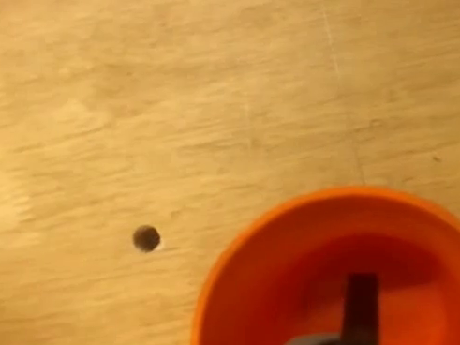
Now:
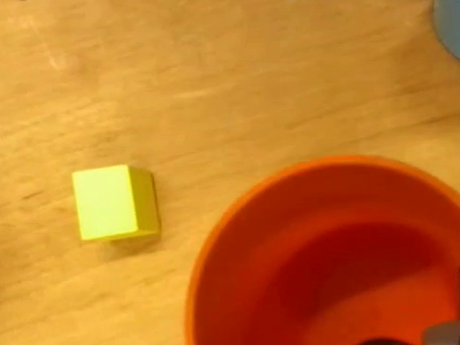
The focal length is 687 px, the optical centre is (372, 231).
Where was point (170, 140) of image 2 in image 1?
out of view
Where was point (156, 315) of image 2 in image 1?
out of view
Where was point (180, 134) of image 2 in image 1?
out of view
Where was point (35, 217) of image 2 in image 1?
out of view
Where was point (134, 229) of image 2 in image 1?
out of view
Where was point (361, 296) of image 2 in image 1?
out of view
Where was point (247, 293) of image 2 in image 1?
out of view
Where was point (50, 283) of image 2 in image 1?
out of view
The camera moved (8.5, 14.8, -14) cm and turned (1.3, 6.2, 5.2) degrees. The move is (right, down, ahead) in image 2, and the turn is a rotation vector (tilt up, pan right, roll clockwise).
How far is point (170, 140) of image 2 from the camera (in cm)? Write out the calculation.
In image 1: out of view, so can't triangulate
Depth by eye ≈ 37.7 cm
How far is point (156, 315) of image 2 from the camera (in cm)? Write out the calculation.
In image 1: out of view, so can't triangulate
Depth by eye ≈ 37.1 cm
